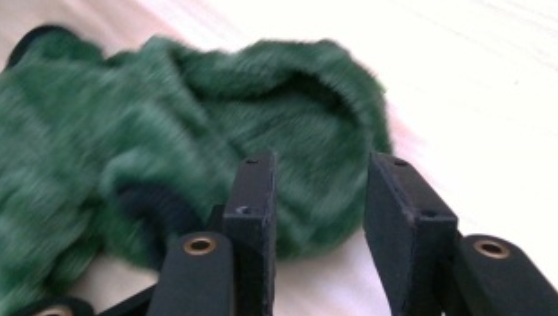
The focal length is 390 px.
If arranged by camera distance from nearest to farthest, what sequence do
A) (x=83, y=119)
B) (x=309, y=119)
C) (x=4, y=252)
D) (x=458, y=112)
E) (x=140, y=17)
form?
1. (x=4, y=252)
2. (x=83, y=119)
3. (x=309, y=119)
4. (x=458, y=112)
5. (x=140, y=17)

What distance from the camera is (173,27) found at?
0.248 m

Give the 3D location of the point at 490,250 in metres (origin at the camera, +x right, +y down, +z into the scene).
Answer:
(0.038, 0.016, 0.069)

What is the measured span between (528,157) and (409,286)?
157 millimetres

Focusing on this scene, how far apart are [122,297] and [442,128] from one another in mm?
173

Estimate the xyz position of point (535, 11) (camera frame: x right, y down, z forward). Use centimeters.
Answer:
(16.8, -9.6, 25.0)

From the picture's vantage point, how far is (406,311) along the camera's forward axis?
0.255ft

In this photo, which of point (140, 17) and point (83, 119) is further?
point (140, 17)

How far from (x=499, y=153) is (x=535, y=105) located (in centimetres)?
4.2

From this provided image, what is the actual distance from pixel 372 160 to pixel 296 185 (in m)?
0.073

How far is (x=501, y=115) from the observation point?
20.8 centimetres

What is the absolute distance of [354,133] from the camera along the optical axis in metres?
0.174

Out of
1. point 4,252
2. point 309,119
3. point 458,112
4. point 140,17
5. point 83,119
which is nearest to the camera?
point 4,252

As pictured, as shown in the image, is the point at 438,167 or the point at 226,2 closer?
the point at 438,167

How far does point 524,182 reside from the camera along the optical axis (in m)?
0.187

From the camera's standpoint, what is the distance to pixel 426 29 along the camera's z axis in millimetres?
243

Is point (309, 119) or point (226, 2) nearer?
point (309, 119)

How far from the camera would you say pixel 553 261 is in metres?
0.167

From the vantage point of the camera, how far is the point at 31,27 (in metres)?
0.252

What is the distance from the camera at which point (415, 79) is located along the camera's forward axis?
22.2cm

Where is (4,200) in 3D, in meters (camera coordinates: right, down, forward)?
(-0.104, 0.016, 0.149)

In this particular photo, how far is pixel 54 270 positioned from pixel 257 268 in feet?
0.390
